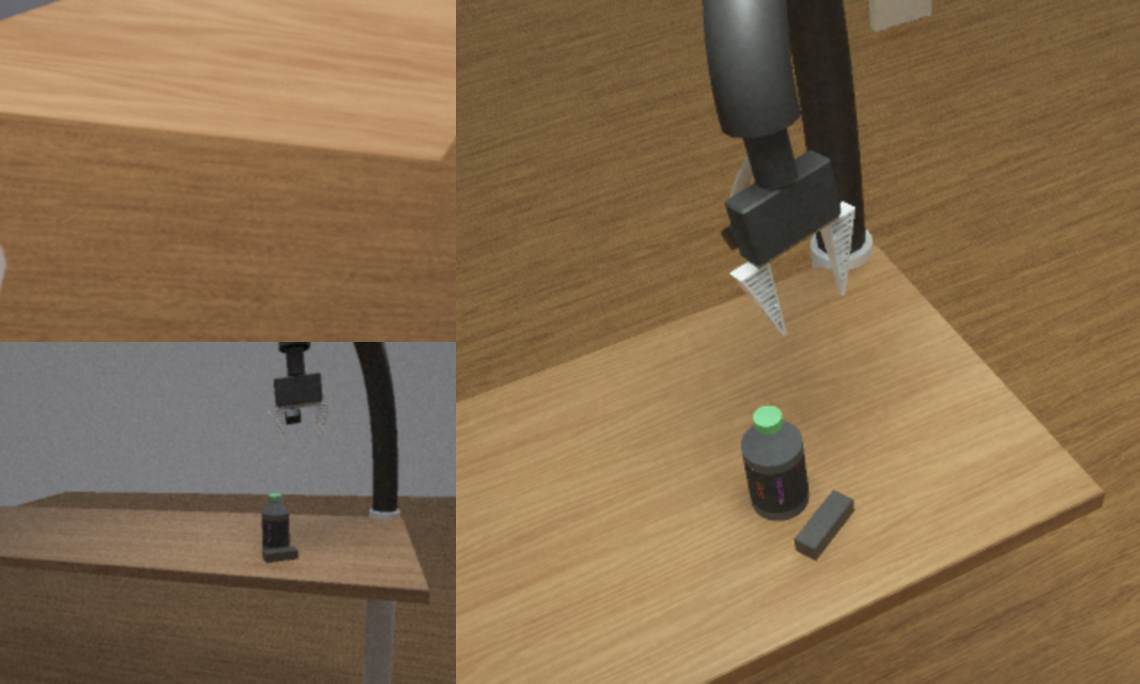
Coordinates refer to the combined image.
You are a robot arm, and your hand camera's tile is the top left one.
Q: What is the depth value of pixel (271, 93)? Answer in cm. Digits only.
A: 39.0
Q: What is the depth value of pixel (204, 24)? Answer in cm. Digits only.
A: 34.7
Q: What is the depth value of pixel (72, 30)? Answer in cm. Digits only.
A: 33.5
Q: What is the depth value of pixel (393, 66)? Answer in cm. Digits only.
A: 39.0
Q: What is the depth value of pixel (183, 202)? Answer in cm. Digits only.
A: 159.2
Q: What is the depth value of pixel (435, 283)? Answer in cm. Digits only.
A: 204.1
